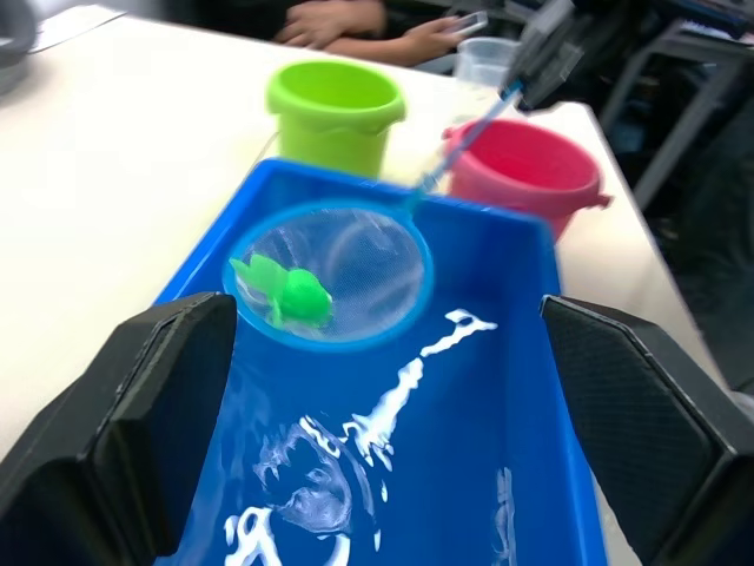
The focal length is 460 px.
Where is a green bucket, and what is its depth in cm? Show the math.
Position in the image: (336, 111)
Edge pixels: (266, 98), (391, 128)
Span in the image = √((391 − 266)² + (128 − 98)²) = 129 px
Physical span ≈ 9.5 cm
Depth = focal length × physical span / span in the image = 460 × 9.5 / 129 = 33.9 cm
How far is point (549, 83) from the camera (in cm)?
20.8
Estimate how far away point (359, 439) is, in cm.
22.1
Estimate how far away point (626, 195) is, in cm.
47.0
